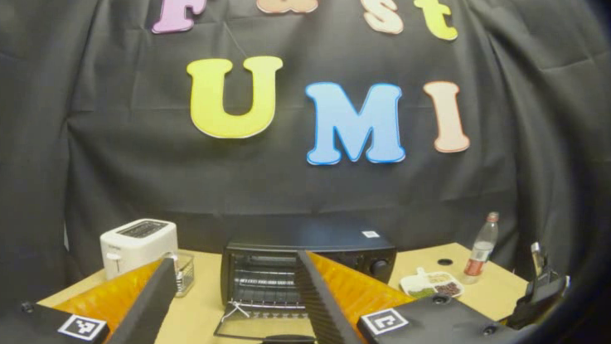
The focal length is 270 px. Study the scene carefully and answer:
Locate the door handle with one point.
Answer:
(286, 341)

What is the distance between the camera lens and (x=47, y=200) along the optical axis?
23.58 inches

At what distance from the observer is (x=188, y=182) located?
869 mm

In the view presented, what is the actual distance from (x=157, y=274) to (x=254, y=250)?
0.411m

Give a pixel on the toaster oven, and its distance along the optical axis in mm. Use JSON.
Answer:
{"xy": [269, 267], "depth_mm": 724}

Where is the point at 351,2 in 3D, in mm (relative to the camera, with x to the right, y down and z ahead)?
(276, -845, 974)

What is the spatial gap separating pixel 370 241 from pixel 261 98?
25.76 inches

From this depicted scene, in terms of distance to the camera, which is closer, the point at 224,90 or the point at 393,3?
the point at 224,90

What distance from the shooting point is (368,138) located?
96.2 cm

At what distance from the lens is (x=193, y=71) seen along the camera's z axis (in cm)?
86.7

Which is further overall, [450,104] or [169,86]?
[450,104]

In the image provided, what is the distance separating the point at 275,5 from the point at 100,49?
0.829 m

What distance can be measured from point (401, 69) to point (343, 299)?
1.099 metres

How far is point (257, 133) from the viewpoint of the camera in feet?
2.962

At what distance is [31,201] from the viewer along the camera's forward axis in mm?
522

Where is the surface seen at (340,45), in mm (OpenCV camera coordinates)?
(173, -562, 958)

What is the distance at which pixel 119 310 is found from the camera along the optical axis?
0.076 metres

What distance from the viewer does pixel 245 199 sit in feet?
2.956

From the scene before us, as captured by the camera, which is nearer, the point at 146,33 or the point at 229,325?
the point at 229,325
